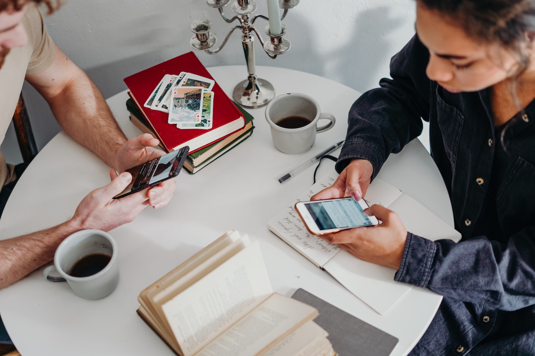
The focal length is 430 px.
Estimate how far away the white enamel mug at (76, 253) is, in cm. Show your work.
Opposite edges: (43, 272), (119, 272)
Actual size ≈ 15.6 cm
Apparent size = 119 − 43 = 76 px
Distance from the camera = focal length × actual size ÷ apparent size = 430 × 15.6 ÷ 76 = 88.3 cm
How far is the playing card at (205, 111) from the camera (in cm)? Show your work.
Opposite edges: (205, 92), (205, 129)
Actual size ≈ 9.9 cm
Apparent size = 129 − 92 = 37 px
Distance from the camera = focal length × actual size ÷ apparent size = 430 × 9.9 ÷ 37 = 115.1 cm
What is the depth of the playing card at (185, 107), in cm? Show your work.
Opposite edges: (185, 86), (185, 123)
Actual size ≈ 10.0 cm
Apparent size = 123 − 86 = 37 px
Distance from the camera = focal length × actual size ÷ apparent size = 430 × 10.0 ÷ 37 = 116.2 cm
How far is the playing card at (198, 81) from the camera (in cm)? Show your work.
Opposite edges: (178, 78), (214, 84)
Actual size ≈ 10.4 cm
Apparent size = √((214 − 178)² + (84 − 78)²) = 36 px
Distance from the camera = focal length × actual size ÷ apparent size = 430 × 10.4 ÷ 36 = 124.2 cm
